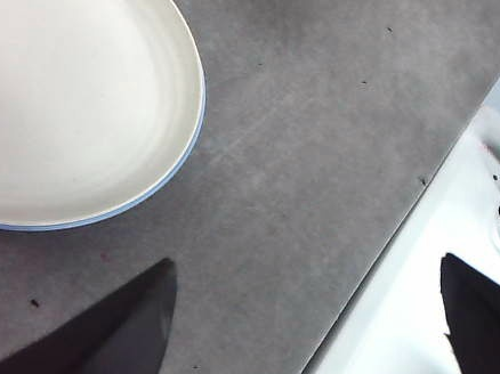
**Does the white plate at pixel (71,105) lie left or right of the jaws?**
left

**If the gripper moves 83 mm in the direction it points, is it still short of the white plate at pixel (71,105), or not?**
Yes

